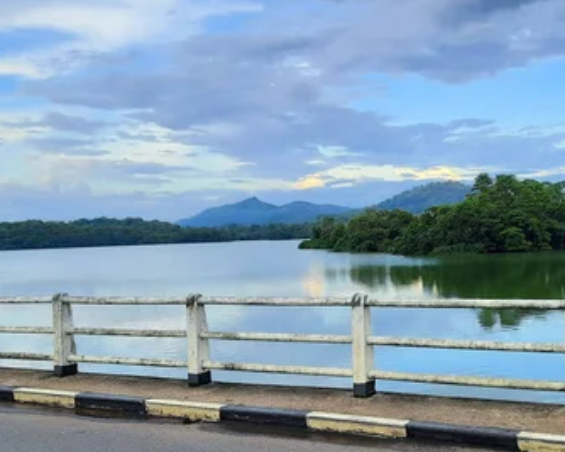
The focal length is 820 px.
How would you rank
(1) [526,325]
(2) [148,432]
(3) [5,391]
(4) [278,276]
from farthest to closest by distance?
(4) [278,276]
(1) [526,325]
(3) [5,391]
(2) [148,432]

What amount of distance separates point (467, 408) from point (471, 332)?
23063 millimetres

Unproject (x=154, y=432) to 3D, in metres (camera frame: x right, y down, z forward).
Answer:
(-1.20, 1.95, 7.71)

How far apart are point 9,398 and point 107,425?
2.12 m

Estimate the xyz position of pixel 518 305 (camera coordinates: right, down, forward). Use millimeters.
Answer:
(2221, 750, 7691)

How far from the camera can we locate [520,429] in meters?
6.72

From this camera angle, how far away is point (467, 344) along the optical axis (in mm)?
7739

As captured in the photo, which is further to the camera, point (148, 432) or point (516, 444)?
point (148, 432)

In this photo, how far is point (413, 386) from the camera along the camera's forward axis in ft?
54.9

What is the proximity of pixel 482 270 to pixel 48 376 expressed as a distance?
5641 cm

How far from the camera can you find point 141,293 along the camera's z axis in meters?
48.4

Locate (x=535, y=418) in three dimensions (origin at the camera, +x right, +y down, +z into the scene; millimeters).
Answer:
(2212, 1687, 7107)

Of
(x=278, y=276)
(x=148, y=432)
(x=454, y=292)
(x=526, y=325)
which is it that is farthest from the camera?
(x=278, y=276)

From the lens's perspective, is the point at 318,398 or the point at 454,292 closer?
the point at 318,398

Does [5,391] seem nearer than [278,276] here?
Yes

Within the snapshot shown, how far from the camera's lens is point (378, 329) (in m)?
28.8

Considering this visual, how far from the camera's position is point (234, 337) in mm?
9327

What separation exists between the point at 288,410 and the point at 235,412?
55cm

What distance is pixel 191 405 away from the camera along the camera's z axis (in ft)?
27.0

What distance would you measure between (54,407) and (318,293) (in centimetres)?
3941

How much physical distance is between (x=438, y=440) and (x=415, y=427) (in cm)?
23

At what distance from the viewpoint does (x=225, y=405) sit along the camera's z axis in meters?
8.10

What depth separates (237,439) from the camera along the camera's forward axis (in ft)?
23.9
